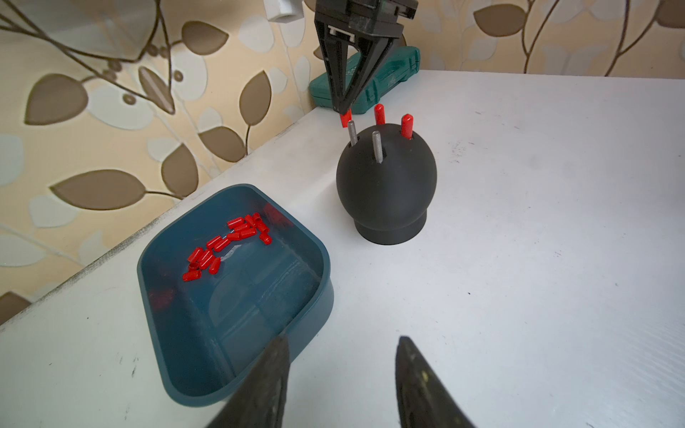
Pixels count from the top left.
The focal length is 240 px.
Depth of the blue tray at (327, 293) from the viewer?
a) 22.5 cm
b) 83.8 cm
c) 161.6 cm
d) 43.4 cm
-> a) 22.5 cm
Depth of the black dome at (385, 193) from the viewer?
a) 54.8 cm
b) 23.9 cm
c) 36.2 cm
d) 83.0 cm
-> b) 23.9 cm
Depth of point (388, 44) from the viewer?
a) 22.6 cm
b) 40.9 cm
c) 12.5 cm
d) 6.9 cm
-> a) 22.6 cm
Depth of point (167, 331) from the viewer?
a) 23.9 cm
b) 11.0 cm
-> a) 23.9 cm
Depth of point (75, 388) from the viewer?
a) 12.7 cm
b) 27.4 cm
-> b) 27.4 cm
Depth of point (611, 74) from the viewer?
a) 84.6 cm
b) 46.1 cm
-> b) 46.1 cm
